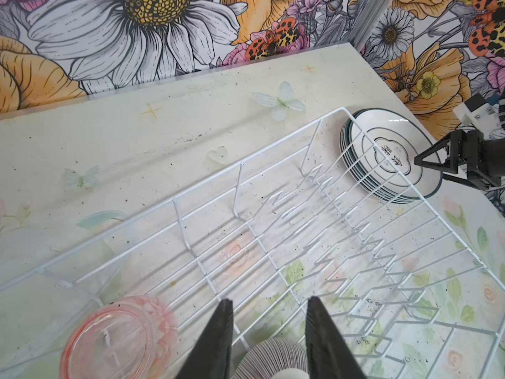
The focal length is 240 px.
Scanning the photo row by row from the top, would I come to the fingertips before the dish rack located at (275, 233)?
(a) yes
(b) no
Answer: b
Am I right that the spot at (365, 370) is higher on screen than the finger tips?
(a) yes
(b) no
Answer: b
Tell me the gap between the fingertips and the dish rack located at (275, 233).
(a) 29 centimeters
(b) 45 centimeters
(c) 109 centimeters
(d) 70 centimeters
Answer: a
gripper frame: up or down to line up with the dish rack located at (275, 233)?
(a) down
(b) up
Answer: a
